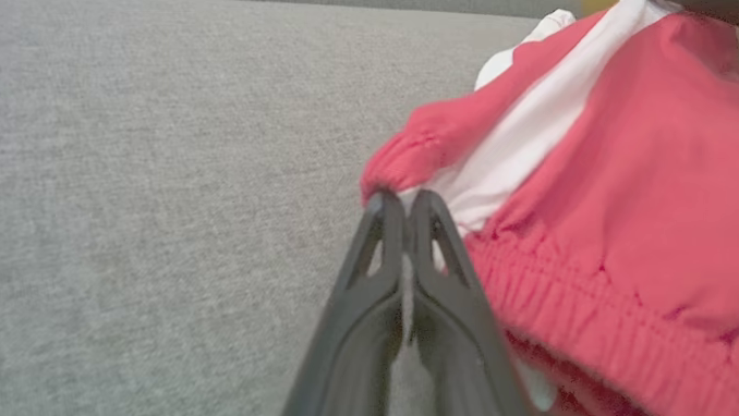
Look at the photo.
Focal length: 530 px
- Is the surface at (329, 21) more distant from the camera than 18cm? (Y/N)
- Y.
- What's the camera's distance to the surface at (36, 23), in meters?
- The camera is 0.192m from the surface at (36, 23).
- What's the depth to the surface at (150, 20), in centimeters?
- The surface at (150, 20) sits about 21.4cm away.
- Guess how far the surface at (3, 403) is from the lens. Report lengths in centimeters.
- Around 10.8cm.
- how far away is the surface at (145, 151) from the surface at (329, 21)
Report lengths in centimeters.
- It's about 13.4cm.
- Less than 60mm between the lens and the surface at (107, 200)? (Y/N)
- N.
